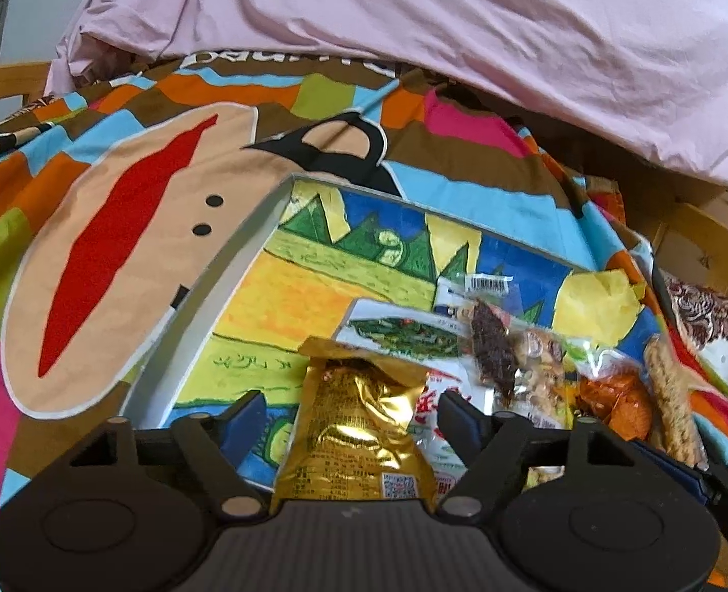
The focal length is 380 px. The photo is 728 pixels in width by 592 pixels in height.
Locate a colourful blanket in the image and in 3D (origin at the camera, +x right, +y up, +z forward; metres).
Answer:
(96, 237), at (-0.189, 0.043, 0.215)

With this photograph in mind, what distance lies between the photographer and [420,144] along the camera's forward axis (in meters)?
0.376

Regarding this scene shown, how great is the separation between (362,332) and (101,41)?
650 millimetres

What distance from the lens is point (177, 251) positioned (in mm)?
231

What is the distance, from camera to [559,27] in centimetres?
38.5

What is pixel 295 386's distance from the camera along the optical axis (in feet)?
0.675

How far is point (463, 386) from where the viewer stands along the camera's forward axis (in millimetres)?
181

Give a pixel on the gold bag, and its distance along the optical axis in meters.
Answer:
[360, 435], 0.151 meters

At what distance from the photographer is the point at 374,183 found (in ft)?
1.147

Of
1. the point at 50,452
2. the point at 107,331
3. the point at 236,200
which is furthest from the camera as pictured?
the point at 236,200

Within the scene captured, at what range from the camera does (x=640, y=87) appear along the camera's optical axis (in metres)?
0.382

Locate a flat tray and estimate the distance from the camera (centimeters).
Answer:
[228, 278], 24.0 centimeters

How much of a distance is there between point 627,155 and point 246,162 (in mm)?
723

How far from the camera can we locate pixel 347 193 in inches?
12.67

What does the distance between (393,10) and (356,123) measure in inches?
9.77

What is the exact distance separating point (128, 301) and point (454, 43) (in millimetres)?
507

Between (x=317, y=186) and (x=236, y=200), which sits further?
(x=317, y=186)

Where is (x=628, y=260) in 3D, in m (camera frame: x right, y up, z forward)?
(0.283, 0.039, 0.328)

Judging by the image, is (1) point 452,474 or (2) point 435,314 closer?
(1) point 452,474

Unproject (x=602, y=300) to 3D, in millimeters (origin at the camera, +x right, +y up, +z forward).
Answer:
(236, -2, 318)
